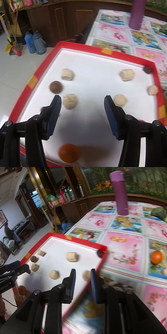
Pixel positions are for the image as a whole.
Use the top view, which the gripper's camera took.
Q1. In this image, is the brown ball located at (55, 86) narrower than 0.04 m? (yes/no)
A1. yes

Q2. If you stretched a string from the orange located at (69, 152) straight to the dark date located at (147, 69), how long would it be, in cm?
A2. About 24.8 cm apart.

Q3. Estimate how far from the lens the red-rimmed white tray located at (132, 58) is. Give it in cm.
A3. The depth is 23.9 cm.

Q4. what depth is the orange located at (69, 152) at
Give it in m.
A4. 0.106 m or so.

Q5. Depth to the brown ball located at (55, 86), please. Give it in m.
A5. The depth is 0.182 m.

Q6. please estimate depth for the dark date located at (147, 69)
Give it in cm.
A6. Maybe 22.7 cm.

